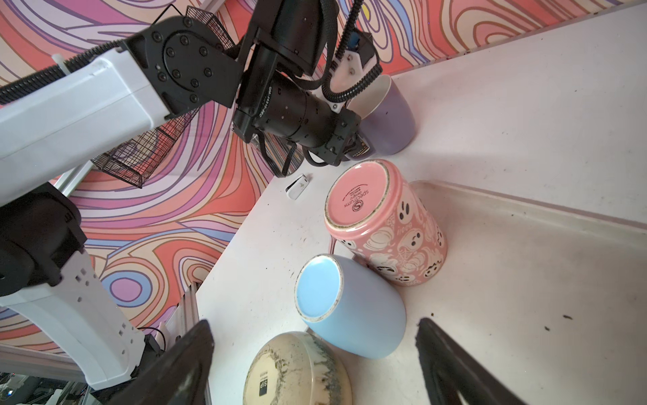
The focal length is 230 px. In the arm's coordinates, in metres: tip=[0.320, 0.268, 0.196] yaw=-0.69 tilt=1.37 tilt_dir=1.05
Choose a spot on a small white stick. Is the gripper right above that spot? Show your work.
Small white stick: at (297, 185)
Going straight down, the gripper lands at: (445, 398)
Offset right in the picture ~ -0.161 m
Offset up in the picture ~ 0.374 m
Picture right, in the arm's axes = (cos(yaw), sin(yaw)) = (cos(-0.69), sin(-0.69)) = (0.771, -0.637)
Picture up, in the arm's axes = (-sin(yaw), cos(yaw)) = (0.637, 0.771)
Move = offset right * picture right + offset up * picture up = -0.161 * (0.771, -0.637) + 0.374 * (0.637, 0.771) = (0.114, 0.391) m
Target = tip + move = (0.320, 0.268) + (0.114, 0.391) = (0.434, 0.659) m
Distance to move = sqrt(0.114**2 + 0.391**2) = 0.407 m
Lined up (within 0.02 m)? 0.407 >= 0.02, so no
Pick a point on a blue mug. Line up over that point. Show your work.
Blue mug: at (350, 309)
Going straight down, the gripper lands at: (445, 398)
Offset right in the picture ~ -0.029 m
Offset up in the picture ~ 0.048 m
Picture right, in the arm's axes = (cos(yaw), sin(yaw)) = (cos(-0.69), sin(-0.69)) = (0.771, -0.637)
Picture up, in the arm's axes = (-sin(yaw), cos(yaw)) = (0.637, 0.771)
Move = offset right * picture right + offset up * picture up = -0.029 * (0.771, -0.637) + 0.048 * (0.637, 0.771) = (0.008, 0.055) m
Target = tip + move = (0.320, 0.268) + (0.008, 0.055) = (0.328, 0.323) m
Distance to move = sqrt(0.008**2 + 0.055**2) = 0.056 m
Lined up already (within 0.02 m)? 0.056 >= 0.02, so no
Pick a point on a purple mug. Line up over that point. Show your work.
Purple mug: at (383, 115)
Going straight down, the gripper lands at: (445, 398)
Offset right in the picture ~ 0.065 m, ignoring height (the point only appears left of the landing spot because of the viewpoint)
Offset up in the picture ~ 0.292 m
Picture right, in the arm's axes = (cos(yaw), sin(yaw)) = (cos(-0.69), sin(-0.69)) = (0.771, -0.637)
Picture up, in the arm's axes = (-sin(yaw), cos(yaw)) = (0.637, 0.771)
Move = offset right * picture right + offset up * picture up = 0.065 * (0.771, -0.637) + 0.292 * (0.637, 0.771) = (0.236, 0.184) m
Target = tip + move = (0.320, 0.268) + (0.236, 0.184) = (0.556, 0.452) m
Distance to move = sqrt(0.236**2 + 0.184**2) = 0.299 m
Lined up already (within 0.02 m)? 0.299 >= 0.02, so no
